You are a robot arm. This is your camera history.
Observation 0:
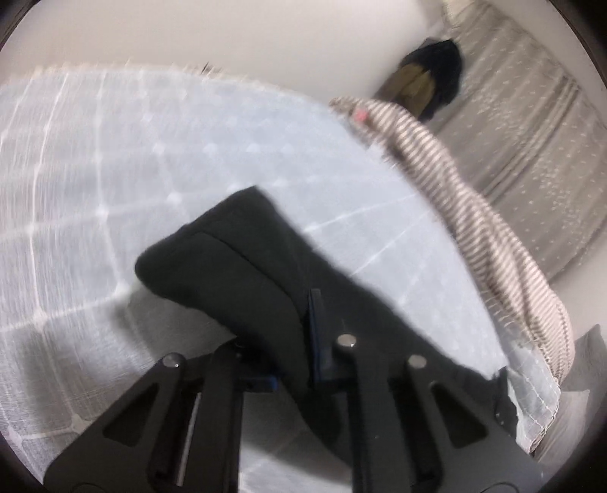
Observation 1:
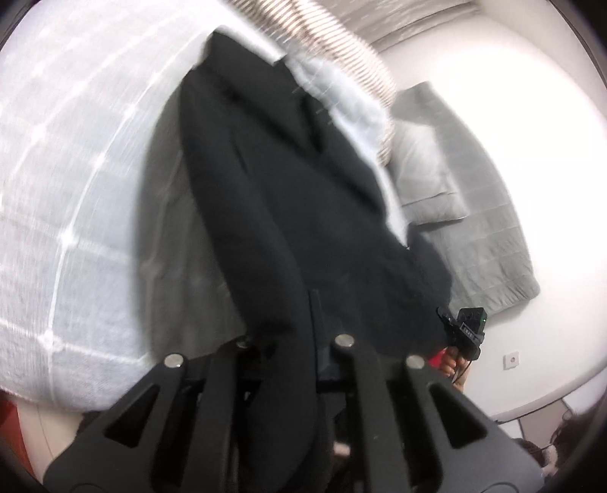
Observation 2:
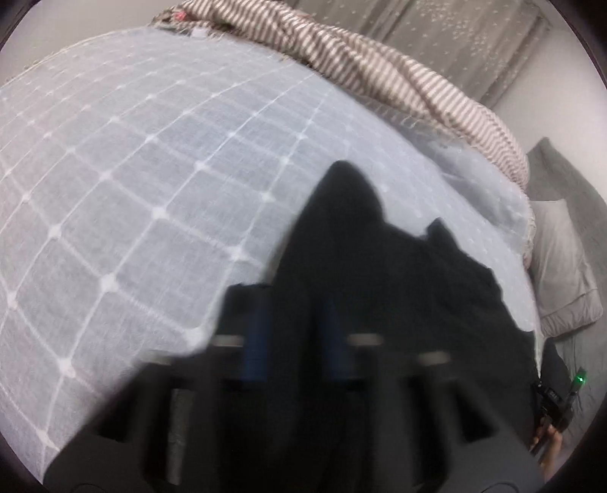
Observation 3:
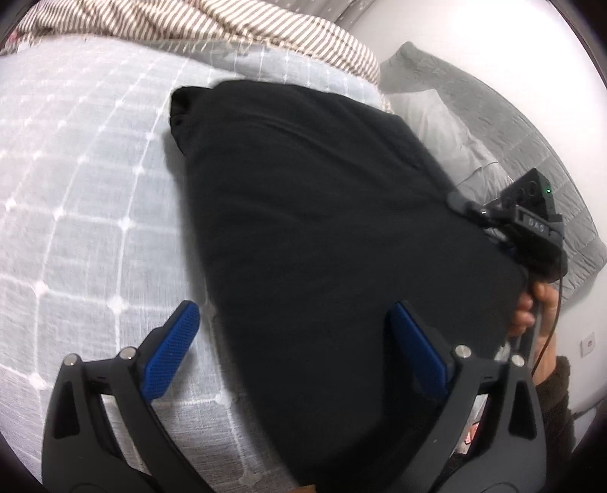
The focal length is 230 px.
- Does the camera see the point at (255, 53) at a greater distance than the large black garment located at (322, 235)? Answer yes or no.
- yes
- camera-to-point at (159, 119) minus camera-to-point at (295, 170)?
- 10.3cm
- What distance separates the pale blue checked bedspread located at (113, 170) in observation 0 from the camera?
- 15.9cm
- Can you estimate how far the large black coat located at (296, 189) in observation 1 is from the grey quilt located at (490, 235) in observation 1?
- 119.9cm
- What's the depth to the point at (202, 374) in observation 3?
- 13.7cm
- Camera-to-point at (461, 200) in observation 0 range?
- 59.8cm
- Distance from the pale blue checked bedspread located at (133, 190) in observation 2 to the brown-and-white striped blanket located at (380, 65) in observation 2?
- 66.4cm
